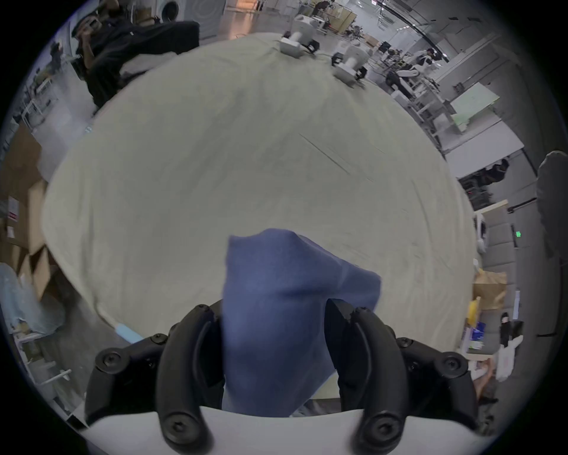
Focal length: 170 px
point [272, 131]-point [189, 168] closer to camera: Point [189, 168].
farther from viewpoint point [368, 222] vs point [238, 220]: Point [368, 222].
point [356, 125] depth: 35.8 centimetres.
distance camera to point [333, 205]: 26.5 centimetres.
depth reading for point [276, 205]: 23.3 centimetres.
